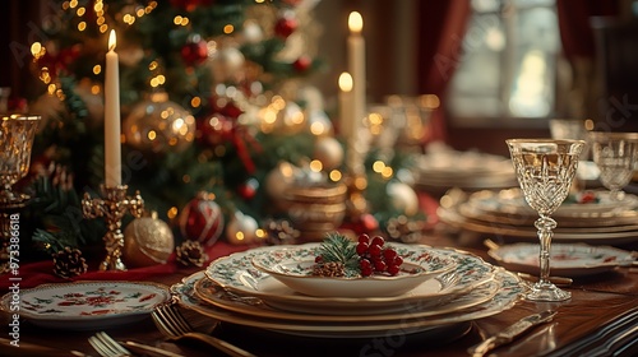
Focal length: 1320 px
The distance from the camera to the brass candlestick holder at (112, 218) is 1.496 metres.
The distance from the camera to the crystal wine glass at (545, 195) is 1.355 metres.
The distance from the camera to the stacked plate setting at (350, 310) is 1.185 metres.
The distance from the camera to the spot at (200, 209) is 1.643 metres.
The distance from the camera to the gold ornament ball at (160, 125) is 1.684 metres.
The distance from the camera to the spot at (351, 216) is 1.823 metres.
